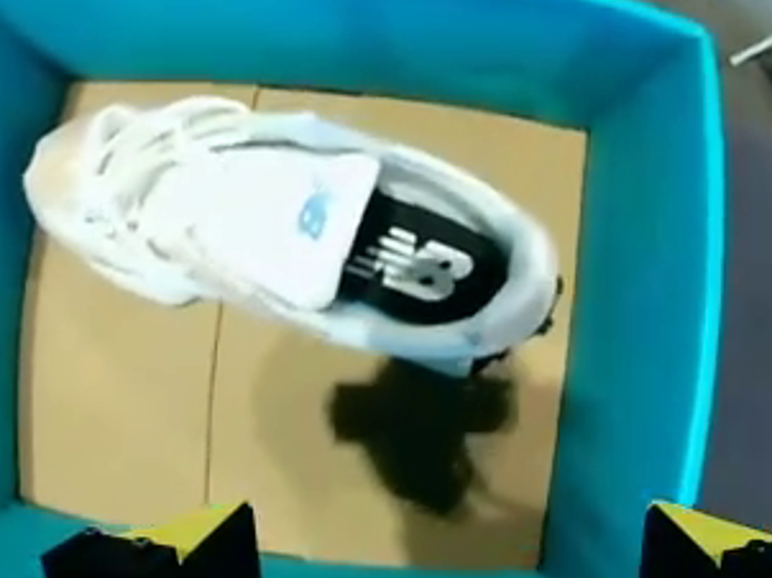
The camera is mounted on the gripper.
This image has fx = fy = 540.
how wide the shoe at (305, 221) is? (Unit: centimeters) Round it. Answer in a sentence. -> Measured across, the shoe at (305, 221) comes to 8 cm.
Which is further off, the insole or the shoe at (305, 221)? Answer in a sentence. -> Comparing the shoe at (305, 221) and the insole, the more distant object is the insole.
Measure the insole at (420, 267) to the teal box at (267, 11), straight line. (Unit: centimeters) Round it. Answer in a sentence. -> The insole at (420, 267) and the teal box at (267, 11) are 15 cm apart.
